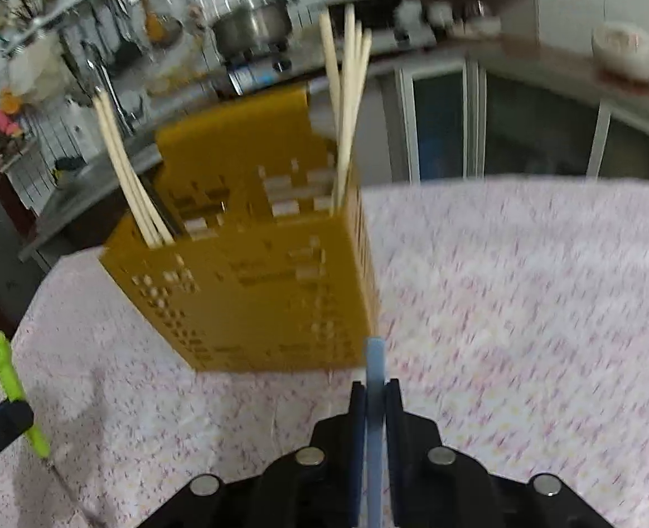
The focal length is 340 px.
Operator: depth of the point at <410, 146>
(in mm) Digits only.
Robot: 1155
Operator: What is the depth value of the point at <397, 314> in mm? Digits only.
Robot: 265
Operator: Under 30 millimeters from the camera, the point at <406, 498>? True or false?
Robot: False.
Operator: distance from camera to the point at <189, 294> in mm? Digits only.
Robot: 207
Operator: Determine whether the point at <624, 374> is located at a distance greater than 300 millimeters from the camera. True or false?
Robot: False.
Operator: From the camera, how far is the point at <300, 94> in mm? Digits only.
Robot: 202
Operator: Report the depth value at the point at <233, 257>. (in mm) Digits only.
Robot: 185
